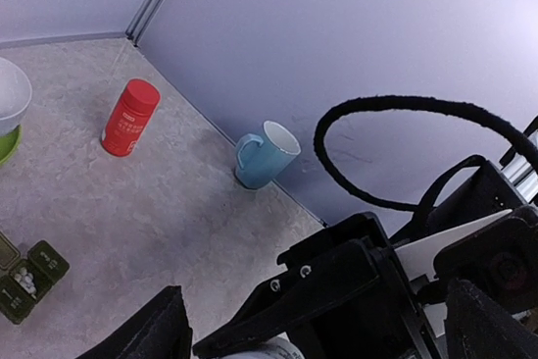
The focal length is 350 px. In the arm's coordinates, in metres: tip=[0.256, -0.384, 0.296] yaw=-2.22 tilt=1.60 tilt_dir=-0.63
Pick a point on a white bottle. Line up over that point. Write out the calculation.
White bottle: at (275, 353)
Going straight down, the gripper lands at: (268, 338)
Error right in the image ≈ 0.004 m
Error up in the image ≈ -0.005 m
Image right, in the arm's axes = (cos(yaw), sin(yaw)) = (cos(-2.22), sin(-2.22)) = (-0.605, -0.797)
Image up, in the arm's axes = (-sin(yaw), cos(yaw)) = (0.797, -0.605)
Move = error right × image right + error up × image up = 0.004 × (-0.605, -0.797) + (-0.005) × (0.797, -0.605) = (-0.006, 0.000) m
Goal = tip + move = (0.256, -0.384) + (-0.006, 0.000) = (0.250, -0.384) m
Length of the move = √((-0.006)² + 0.000²) = 0.006 m
Already lined up (within 0.02 m)? 0.006 < 0.02, so yes
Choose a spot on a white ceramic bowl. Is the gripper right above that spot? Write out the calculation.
White ceramic bowl: at (14, 85)
Going straight down, the gripper lands at: (268, 338)
Error right in the image ≈ -0.295 m
Error up in the image ≈ 0.247 m
Image right, in the arm's axes = (cos(yaw), sin(yaw)) = (cos(-2.22), sin(-2.22)) = (-0.605, -0.797)
Image up, in the arm's axes = (-sin(yaw), cos(yaw)) = (0.797, -0.605)
Move = error right × image right + error up × image up = -0.295 × (-0.605, -0.797) + 0.247 × (0.797, -0.605) = (0.375, 0.086) m
Goal = tip + move = (0.256, -0.384) + (0.375, 0.086) = (0.631, -0.298) m
Length of the move = √(0.375² + 0.086²) = 0.385 m
Lined up (within 0.02 m)? 0.385 ≥ 0.02, so no
